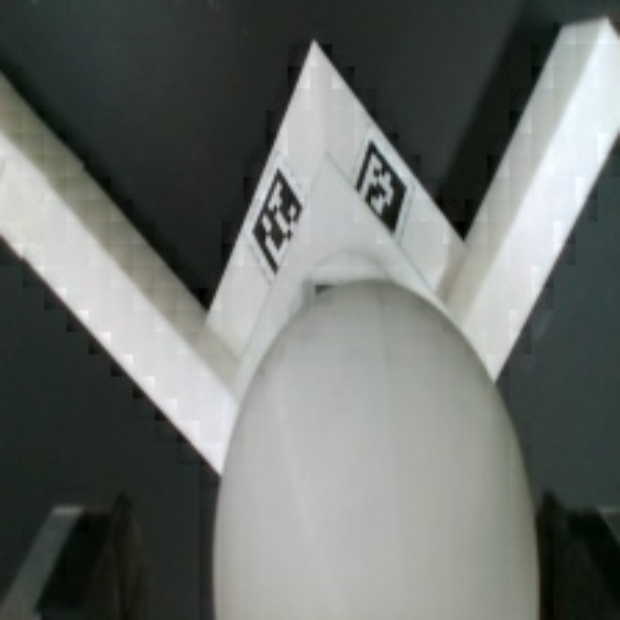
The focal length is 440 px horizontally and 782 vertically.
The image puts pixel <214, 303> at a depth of 20 centimeters.
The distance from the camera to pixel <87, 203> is 18 centimeters.
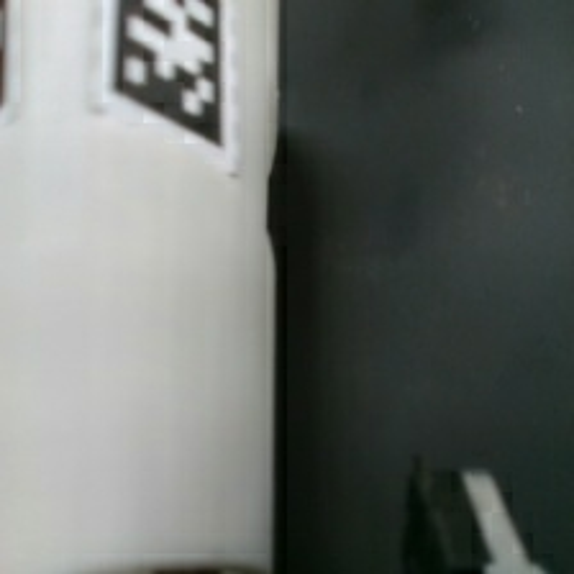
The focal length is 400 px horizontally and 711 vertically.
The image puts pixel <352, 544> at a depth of 10 centimeters.
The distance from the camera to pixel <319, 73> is 15 centimeters.
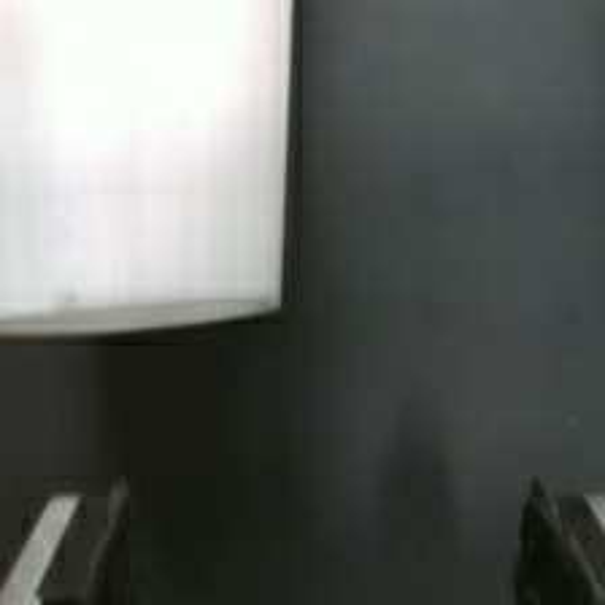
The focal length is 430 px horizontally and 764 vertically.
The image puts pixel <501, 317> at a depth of 13 centimeters.
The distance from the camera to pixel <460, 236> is 13 centimeters.
